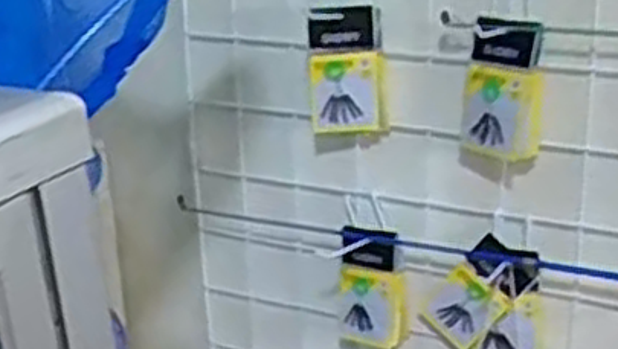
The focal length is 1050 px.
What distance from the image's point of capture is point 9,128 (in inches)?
15.38

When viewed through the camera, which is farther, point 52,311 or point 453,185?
point 453,185

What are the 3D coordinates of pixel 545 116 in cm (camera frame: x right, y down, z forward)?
(16.4, -4.0, 73.2)

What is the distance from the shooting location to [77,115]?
1.356 feet

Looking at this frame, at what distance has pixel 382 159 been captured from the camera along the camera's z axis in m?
0.812

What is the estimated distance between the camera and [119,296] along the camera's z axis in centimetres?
98.9

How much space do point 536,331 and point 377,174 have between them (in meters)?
0.169

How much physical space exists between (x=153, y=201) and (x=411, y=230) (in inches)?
9.57

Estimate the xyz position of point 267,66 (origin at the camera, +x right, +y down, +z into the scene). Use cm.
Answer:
(-3.3, -8.6, 83.1)

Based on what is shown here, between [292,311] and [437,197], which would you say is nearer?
[437,197]

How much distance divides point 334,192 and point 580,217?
0.195m

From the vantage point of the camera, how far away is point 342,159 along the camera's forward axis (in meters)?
0.830

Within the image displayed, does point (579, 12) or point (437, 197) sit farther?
point (437, 197)

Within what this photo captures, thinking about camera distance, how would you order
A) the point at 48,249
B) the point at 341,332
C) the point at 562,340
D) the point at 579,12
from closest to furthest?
1. the point at 48,249
2. the point at 579,12
3. the point at 562,340
4. the point at 341,332

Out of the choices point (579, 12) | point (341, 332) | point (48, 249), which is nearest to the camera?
point (48, 249)

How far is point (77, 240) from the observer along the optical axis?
0.424 m

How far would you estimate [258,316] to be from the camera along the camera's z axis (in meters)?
0.918

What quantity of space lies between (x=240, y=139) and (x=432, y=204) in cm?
17.2

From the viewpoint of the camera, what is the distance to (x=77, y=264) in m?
0.424

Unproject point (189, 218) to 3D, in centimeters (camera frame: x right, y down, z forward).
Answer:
(-10.4, 3.9, 90.9)

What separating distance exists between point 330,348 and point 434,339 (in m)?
0.095

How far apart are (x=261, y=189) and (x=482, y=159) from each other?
0.642 ft

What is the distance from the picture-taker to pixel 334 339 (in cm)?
89.0
